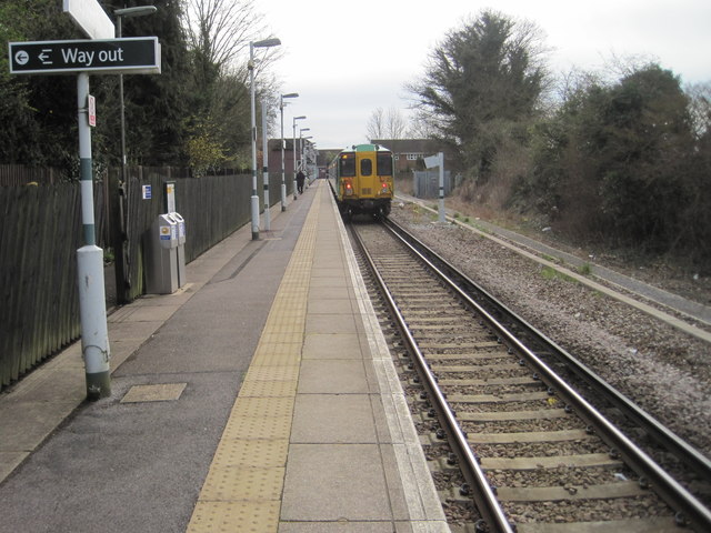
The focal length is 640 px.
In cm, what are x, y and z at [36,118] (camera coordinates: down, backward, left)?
(-306, -1323, 660)

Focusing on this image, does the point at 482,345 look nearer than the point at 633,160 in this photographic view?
Yes

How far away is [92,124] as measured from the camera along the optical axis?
18.2 feet

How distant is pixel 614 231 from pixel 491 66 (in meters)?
30.6

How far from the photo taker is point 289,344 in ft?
24.6

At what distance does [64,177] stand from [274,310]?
7077 mm

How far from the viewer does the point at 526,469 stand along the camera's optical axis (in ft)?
15.9

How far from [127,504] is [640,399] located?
194 inches

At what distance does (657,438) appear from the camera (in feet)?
17.2

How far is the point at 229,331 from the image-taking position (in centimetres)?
813

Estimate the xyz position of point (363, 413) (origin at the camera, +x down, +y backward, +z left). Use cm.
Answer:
(122, -530, -7)

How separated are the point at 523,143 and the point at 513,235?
52.0 feet

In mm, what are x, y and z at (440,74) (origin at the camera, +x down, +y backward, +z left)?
(-14581, -48750, -6467)

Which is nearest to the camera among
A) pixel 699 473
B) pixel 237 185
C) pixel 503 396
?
pixel 699 473

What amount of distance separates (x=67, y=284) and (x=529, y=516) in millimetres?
5756

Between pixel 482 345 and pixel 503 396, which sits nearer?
pixel 503 396

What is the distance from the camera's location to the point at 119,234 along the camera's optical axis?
945 centimetres

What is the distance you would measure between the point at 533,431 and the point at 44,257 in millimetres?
5286

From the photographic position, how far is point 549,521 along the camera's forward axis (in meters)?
4.12

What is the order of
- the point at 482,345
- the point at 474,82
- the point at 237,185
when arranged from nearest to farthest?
1. the point at 482,345
2. the point at 237,185
3. the point at 474,82

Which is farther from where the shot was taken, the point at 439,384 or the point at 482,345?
the point at 482,345

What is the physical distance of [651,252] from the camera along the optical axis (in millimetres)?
16672

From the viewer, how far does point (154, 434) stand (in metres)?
4.89
